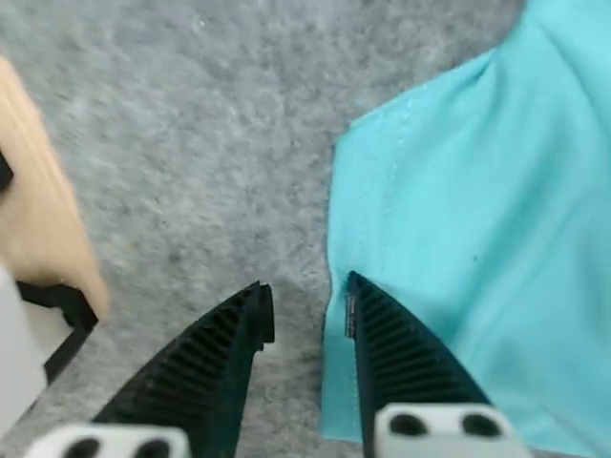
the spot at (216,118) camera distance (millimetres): 108
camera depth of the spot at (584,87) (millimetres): 94
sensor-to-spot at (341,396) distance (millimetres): 140
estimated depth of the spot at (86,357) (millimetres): 151
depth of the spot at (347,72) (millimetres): 100
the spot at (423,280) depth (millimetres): 117
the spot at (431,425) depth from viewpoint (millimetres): 76
